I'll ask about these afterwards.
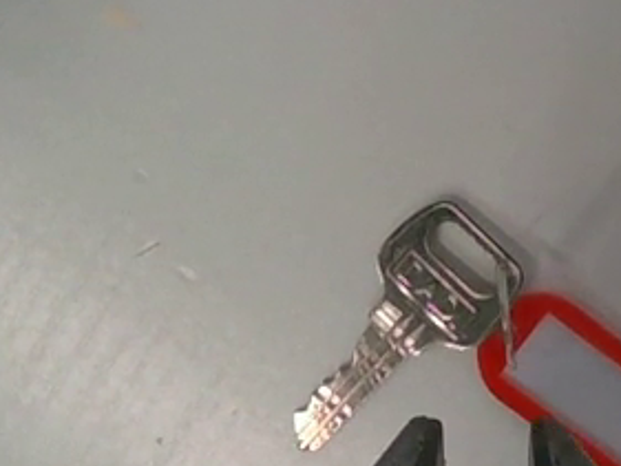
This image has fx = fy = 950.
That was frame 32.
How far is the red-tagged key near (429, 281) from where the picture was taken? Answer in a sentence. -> It's 171 mm away.
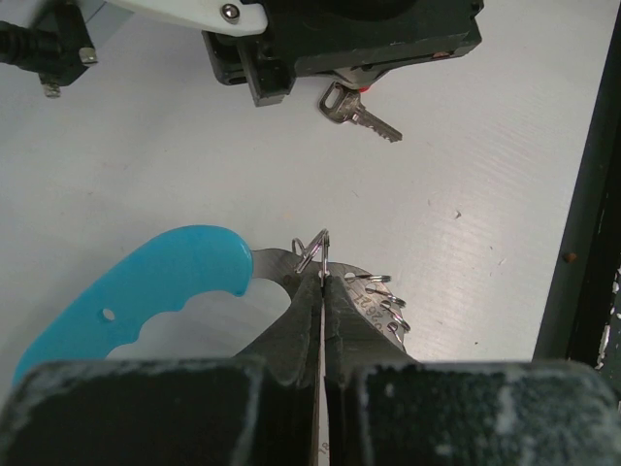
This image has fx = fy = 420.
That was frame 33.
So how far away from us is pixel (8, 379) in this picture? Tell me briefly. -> Depth: 196 mm.
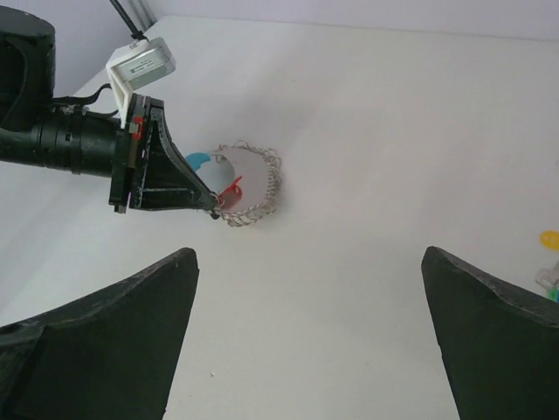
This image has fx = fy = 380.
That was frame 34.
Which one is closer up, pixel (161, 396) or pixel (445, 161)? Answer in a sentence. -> The nearer one is pixel (161, 396).
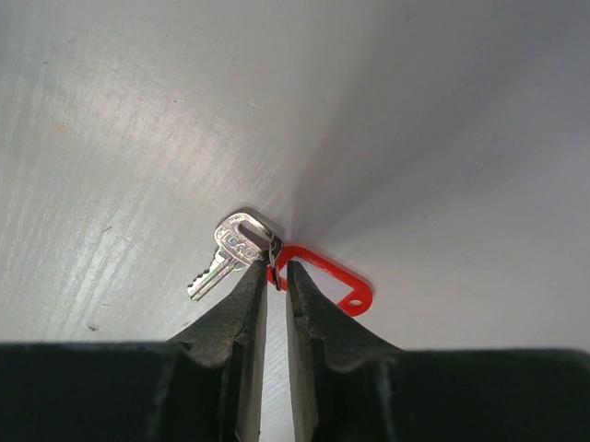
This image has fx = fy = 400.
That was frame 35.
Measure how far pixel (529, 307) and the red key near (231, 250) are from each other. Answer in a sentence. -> My estimate is 126 mm.
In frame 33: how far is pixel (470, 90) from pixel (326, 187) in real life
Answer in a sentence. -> My estimate is 118 mm.
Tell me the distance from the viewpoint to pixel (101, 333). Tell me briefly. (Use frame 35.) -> Roughly 189 mm.
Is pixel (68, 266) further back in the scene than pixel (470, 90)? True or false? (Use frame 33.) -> False
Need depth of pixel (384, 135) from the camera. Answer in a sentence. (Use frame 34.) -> I'd say 511 mm.
